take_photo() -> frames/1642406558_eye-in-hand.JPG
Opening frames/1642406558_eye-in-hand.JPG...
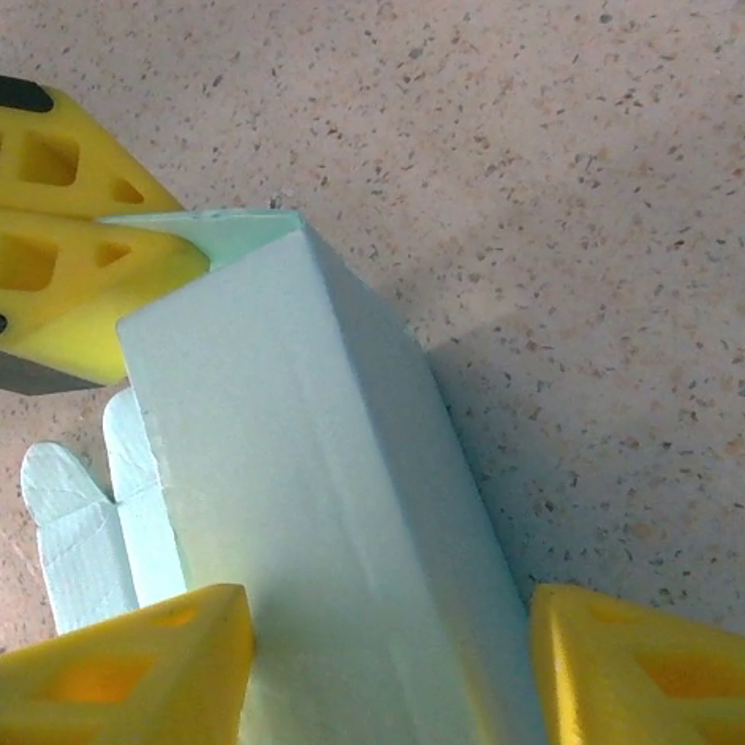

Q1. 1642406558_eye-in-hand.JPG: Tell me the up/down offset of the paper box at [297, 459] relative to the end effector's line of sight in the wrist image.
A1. up by 1.9 cm

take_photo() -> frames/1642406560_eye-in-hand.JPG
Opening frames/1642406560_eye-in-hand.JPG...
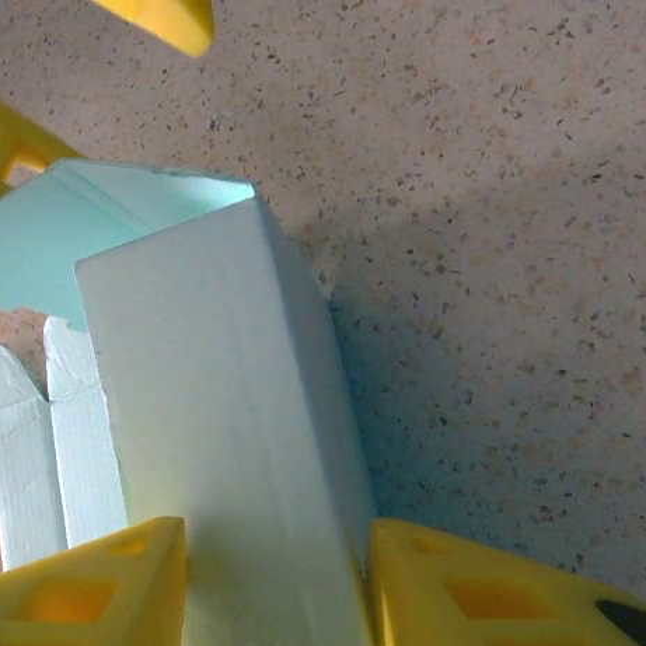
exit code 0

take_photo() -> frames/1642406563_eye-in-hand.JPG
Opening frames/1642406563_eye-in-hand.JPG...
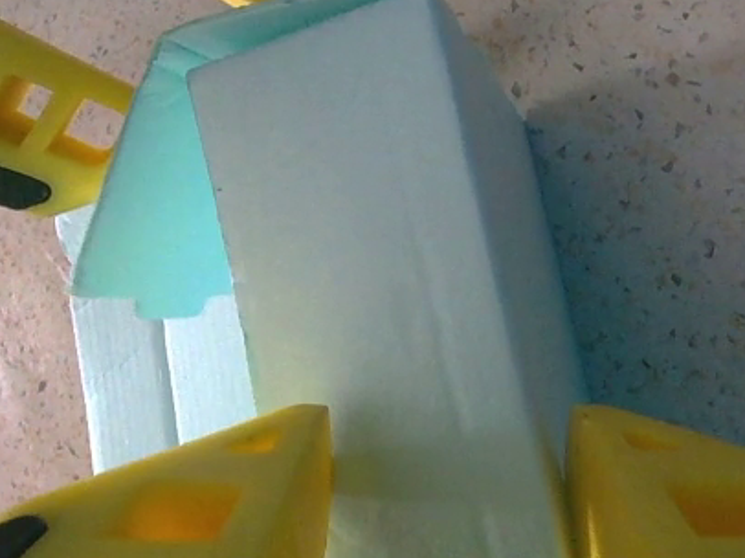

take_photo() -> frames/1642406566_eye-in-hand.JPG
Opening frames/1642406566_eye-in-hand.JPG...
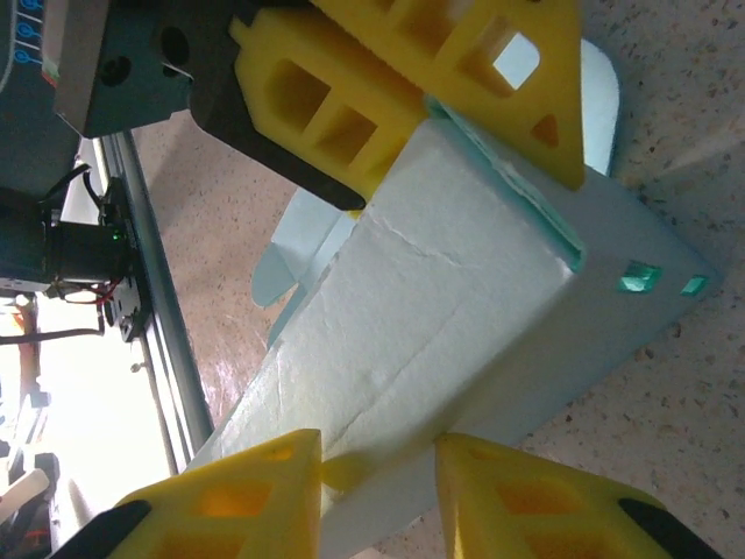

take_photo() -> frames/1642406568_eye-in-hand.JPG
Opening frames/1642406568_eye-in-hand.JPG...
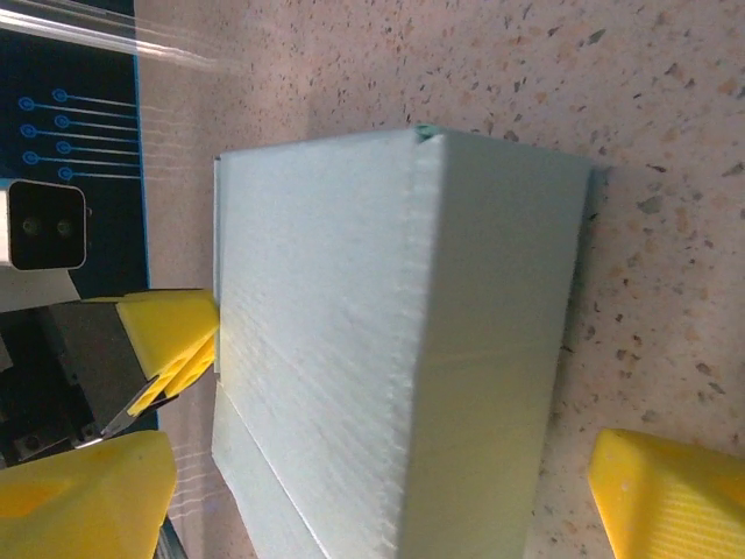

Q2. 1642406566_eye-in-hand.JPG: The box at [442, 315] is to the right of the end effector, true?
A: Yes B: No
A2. A

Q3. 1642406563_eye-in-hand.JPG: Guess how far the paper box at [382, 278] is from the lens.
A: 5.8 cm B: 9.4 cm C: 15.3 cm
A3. B

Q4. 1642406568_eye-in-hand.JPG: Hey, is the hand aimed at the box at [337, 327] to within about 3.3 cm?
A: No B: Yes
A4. B

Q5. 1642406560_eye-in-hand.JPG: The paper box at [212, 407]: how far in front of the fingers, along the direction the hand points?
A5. 1.3 cm

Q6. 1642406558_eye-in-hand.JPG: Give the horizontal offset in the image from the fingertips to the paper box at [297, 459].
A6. left by 1.4 cm

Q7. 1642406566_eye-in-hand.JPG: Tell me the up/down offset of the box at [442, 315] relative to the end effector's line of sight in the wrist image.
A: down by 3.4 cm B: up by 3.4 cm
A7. B

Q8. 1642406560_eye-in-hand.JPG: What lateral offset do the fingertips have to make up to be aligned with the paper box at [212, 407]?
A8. left by 1.2 cm

